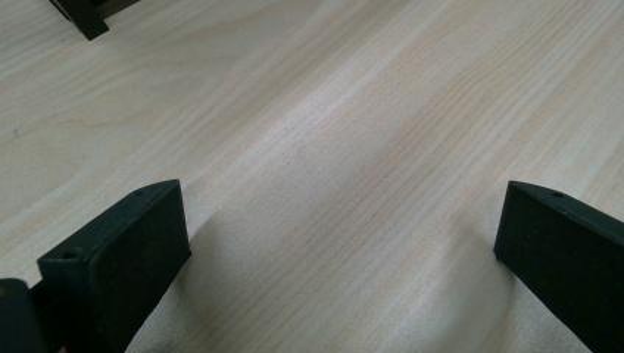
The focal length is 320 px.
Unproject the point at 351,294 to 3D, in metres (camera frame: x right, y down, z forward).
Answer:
(0.015, 0.047, 0.127)

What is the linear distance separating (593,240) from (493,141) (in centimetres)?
10.5

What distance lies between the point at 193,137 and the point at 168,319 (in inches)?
3.60

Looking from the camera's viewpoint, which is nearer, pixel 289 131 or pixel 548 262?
pixel 548 262

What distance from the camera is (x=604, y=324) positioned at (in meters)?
0.07

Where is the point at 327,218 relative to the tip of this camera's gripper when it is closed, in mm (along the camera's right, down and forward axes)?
(-3, 11, 29)

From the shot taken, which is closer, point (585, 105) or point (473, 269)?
point (473, 269)

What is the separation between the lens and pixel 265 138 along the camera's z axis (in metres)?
0.16

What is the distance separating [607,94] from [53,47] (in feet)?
1.05

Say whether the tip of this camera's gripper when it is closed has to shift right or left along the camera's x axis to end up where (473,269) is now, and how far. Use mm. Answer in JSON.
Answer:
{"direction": "right", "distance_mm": 51}

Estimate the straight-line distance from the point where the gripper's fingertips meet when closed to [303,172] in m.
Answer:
0.04

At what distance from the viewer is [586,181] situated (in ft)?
0.49

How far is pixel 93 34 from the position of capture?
0.642 ft

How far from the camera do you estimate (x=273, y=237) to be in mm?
138

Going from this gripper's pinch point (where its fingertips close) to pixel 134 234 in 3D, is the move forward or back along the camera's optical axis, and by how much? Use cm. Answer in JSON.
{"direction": "back", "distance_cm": 4.3}

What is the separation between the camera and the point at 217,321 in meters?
0.11

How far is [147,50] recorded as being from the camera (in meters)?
0.19

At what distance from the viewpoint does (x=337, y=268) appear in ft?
0.43

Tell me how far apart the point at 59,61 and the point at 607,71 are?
31.9 cm

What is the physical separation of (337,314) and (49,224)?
12.2 cm

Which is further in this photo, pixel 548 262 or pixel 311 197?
pixel 311 197

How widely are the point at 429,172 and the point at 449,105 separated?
0.05 meters

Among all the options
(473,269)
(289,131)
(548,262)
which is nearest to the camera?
(548,262)

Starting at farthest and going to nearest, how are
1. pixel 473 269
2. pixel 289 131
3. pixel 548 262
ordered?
pixel 289 131 → pixel 473 269 → pixel 548 262

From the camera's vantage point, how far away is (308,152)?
0.521 ft

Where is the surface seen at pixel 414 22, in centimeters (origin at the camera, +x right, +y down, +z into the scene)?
(6.5, -9.8, 20.1)

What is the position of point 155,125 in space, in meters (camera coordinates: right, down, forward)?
(-0.082, -0.027, 0.166)
